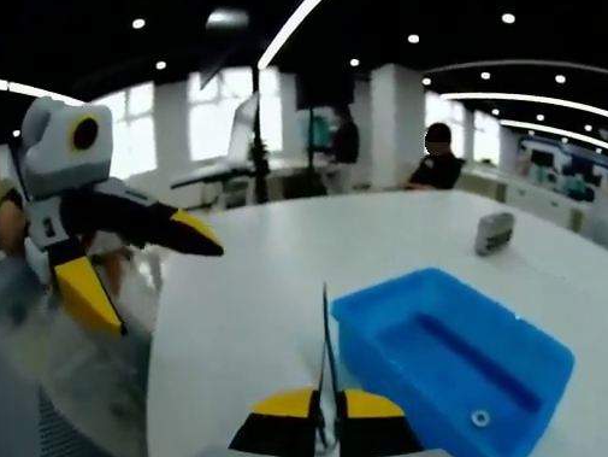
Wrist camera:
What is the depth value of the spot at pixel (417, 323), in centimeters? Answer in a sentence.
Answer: That's 22.1 cm.
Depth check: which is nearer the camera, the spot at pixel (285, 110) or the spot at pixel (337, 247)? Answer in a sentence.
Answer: The spot at pixel (337, 247) is closest.
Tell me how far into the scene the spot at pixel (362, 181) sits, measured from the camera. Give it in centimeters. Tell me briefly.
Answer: 440.7 cm or so.
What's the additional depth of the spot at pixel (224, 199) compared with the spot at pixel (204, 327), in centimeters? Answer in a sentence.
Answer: That's about 204.8 cm.
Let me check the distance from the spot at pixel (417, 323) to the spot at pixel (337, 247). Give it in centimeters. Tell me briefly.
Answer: roughly 21.7 cm
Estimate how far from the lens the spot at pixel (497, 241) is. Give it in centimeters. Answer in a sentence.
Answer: The depth is 36.8 cm.
